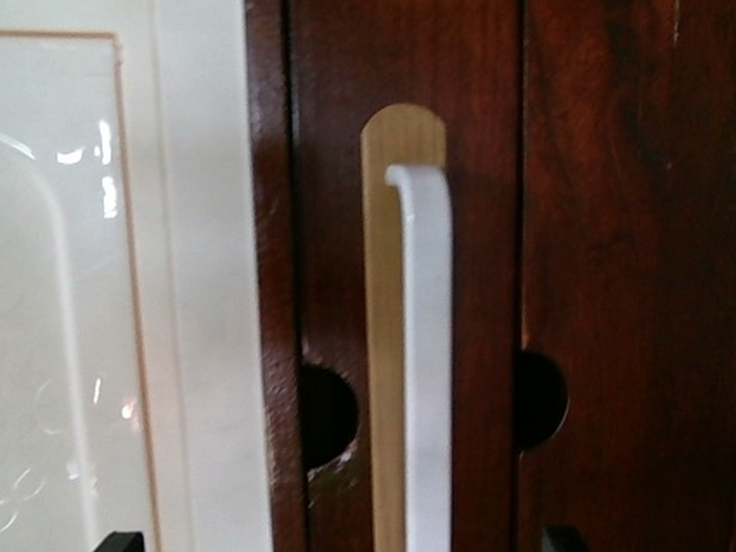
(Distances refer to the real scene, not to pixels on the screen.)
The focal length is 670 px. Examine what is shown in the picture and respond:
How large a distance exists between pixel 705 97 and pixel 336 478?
0.627ft

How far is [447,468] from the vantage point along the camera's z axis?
218 millimetres

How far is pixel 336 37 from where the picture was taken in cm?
21.5

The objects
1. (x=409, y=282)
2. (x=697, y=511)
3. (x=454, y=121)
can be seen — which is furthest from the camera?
(x=697, y=511)

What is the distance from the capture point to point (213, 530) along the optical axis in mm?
244

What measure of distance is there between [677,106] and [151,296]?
194 millimetres

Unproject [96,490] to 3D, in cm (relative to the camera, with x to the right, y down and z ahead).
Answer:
(-9.5, 7.5, 23.6)

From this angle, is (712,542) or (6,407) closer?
(6,407)

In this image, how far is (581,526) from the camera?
26.3 cm

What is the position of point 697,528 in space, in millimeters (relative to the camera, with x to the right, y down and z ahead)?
(138, 106, 273)

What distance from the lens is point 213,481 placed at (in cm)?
24.1

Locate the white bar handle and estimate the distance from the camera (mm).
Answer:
[419, 405], 212 mm

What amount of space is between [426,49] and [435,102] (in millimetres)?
17

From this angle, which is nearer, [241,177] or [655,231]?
[241,177]

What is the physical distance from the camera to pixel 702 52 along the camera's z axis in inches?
9.17

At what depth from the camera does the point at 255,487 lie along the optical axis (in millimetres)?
243

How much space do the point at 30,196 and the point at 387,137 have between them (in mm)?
114

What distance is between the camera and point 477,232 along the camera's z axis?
23.5 cm
